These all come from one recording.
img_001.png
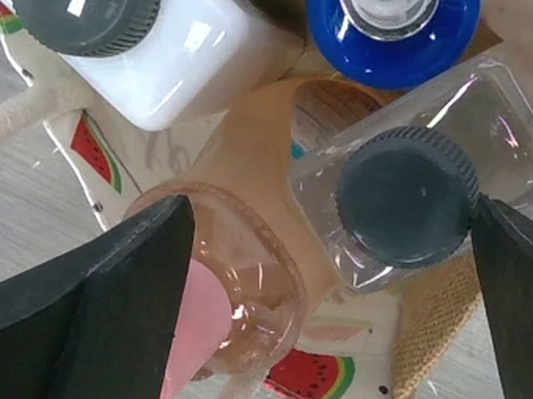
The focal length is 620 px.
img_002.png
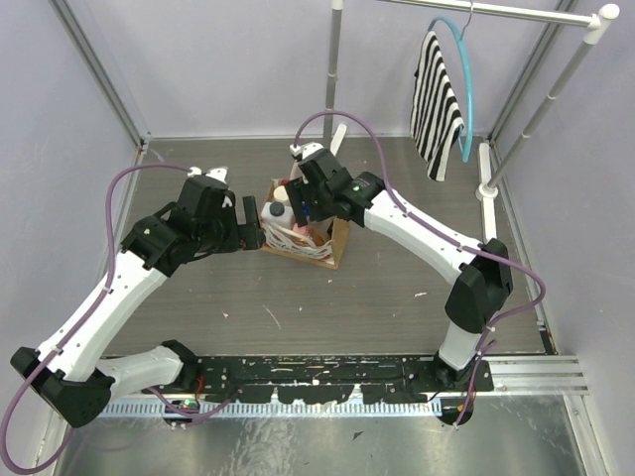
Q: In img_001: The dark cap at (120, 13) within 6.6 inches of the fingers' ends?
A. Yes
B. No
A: A
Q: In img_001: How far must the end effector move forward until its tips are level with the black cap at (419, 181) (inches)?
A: 0.3 inches.
